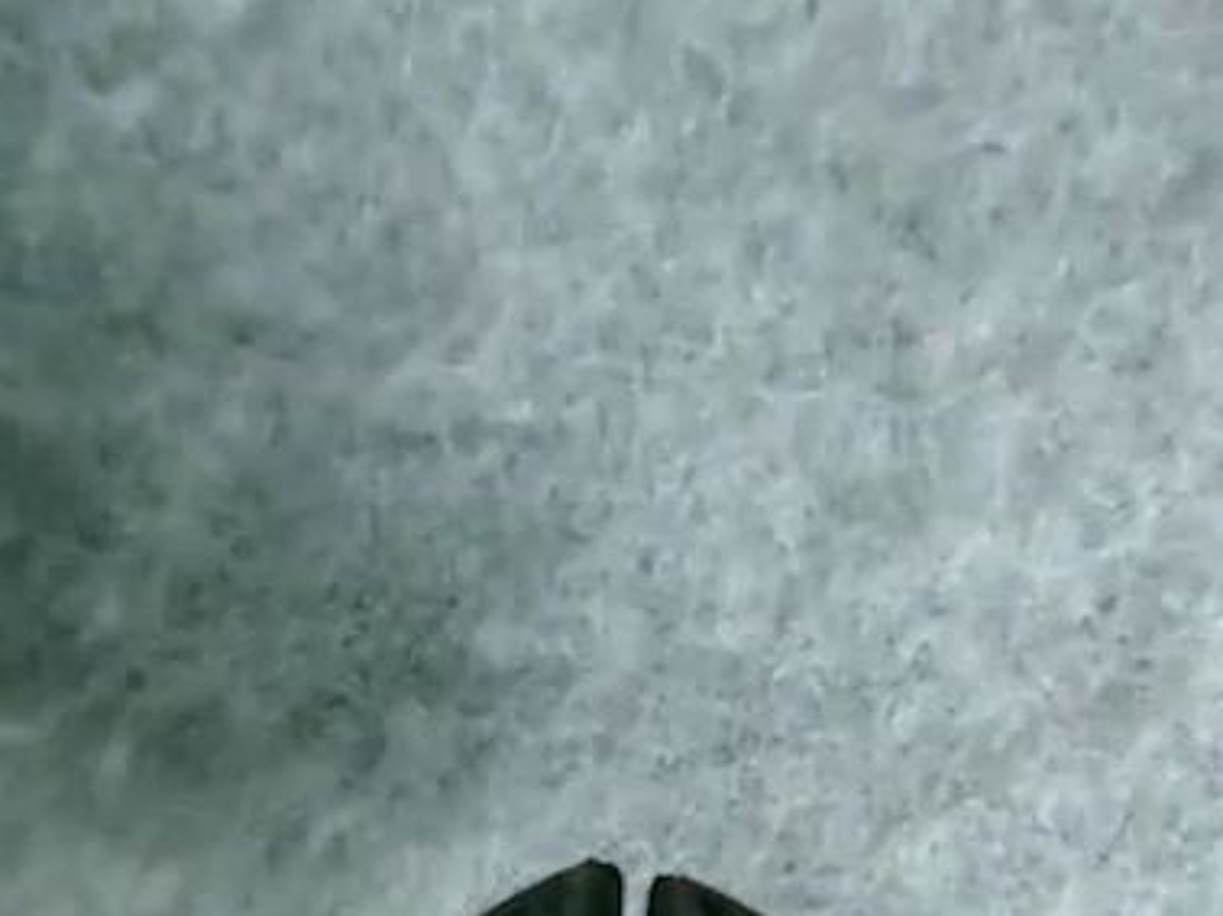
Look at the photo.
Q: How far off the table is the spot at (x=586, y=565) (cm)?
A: 0.0
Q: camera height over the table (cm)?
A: 15.5
